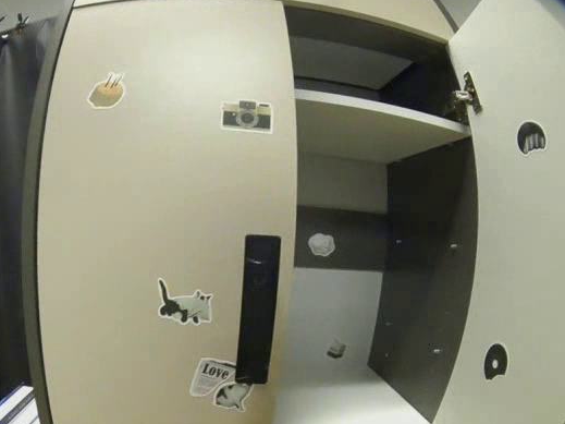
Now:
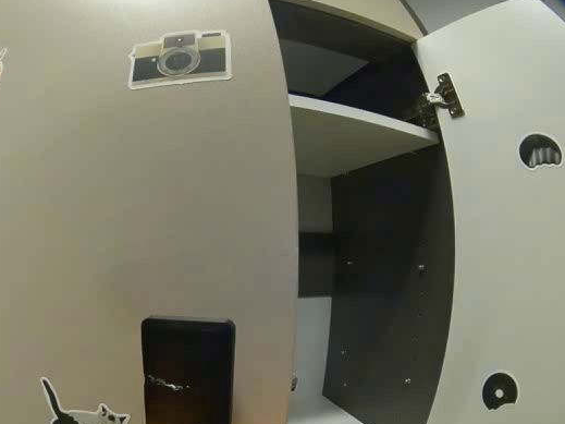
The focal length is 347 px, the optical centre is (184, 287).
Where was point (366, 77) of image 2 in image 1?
[411, 75]
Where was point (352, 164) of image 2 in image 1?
[403, 152]
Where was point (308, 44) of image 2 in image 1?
[359, 47]
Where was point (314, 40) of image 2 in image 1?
[363, 44]
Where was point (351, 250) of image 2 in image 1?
[399, 230]
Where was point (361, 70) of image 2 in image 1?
[408, 68]
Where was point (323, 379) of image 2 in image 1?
[370, 348]
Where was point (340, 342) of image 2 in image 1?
[386, 314]
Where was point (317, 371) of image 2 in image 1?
[366, 340]
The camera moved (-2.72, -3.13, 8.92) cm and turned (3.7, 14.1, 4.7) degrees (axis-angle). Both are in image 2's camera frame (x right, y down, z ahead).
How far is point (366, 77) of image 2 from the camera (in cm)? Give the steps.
In image 1: (411, 75)
Lens distortion: too large to triangulate
Depth ≈ 32.3 cm
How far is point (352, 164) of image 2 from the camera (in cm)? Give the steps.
In image 1: (403, 152)
Lens distortion: too large to triangulate
Depth ≈ 38.2 cm
